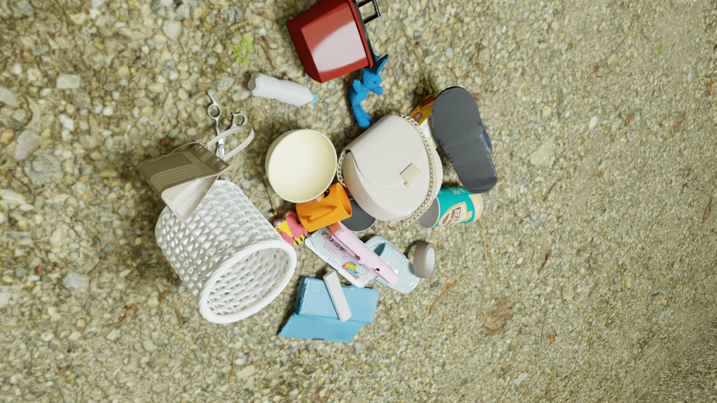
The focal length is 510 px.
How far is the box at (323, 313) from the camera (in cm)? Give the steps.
Edge pixels: (294, 306), (372, 320)
True size ≈ 19.2 cm
Size in pixels = sqrt((372 - 294)^2 + (320 - 306)^2) = 79 px
Depth = focal length * true size / size in pixels = 510 * 19.2 / 79 = 123.9 cm
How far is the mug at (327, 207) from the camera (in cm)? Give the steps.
Edge pixels: (297, 217), (348, 197)
True size ≈ 11.4 cm
Size in pixels = sqrt((348 - 297)^2 + (217 - 197)^2) = 55 px
Depth = focal length * true size / size in pixels = 510 * 11.4 / 55 = 105.7 cm
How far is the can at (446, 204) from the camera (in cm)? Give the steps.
Edge pixels: (418, 218), (482, 210)
True size ≈ 16.2 cm
Size in pixels = sqrt((482 - 418)^2 + (218 - 210)^2) = 64 px
Depth = focal length * true size / size in pixels = 510 * 16.2 / 64 = 129.1 cm
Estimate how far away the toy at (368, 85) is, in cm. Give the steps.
Edge pixels: (387, 54), (359, 126)
True size ≈ 16.1 cm
Size in pixels = sqrt((387 - 359)^2 + (126 - 54)^2) = 77 px
Depth = focal length * true size / size in pixels = 510 * 16.1 / 77 = 106.6 cm
